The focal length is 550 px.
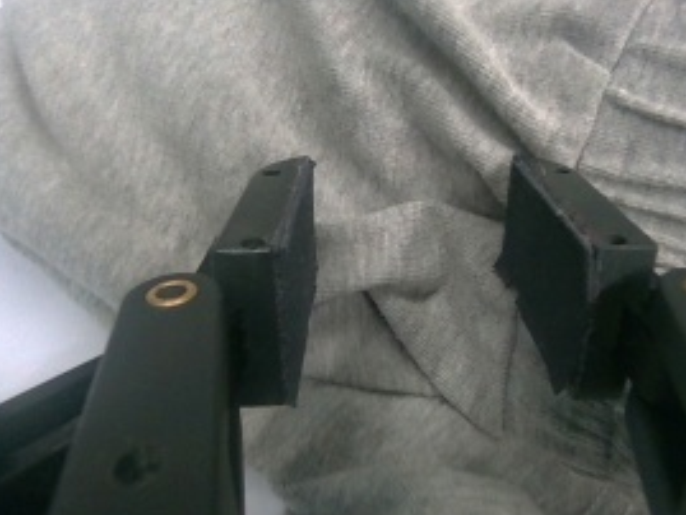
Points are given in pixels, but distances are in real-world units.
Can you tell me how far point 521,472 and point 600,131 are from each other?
6.9 cm

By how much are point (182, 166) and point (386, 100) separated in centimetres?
4.2

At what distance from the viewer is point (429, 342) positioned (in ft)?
0.348

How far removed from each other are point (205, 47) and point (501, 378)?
8.7cm

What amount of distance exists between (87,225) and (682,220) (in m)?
0.114

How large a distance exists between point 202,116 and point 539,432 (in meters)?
0.089

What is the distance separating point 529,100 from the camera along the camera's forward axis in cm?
10.9

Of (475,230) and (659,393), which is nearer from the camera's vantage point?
(659,393)

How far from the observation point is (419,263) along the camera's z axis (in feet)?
0.345

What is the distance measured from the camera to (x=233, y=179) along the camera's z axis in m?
0.107

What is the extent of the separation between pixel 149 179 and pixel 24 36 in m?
0.039

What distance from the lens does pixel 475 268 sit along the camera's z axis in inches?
4.22

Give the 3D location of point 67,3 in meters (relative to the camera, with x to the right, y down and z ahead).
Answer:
(-0.056, -0.051, 0.113)

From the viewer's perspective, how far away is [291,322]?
0.083m

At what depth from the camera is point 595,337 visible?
76 mm

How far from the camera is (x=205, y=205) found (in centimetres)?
10.7

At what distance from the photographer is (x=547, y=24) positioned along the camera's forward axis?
0.364 feet

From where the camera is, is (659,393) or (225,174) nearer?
(659,393)

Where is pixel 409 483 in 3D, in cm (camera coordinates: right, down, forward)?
(1.2, 4.1, 10.0)

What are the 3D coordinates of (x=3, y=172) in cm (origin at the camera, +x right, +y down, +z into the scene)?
(-6.2, -1.6, 10.5)
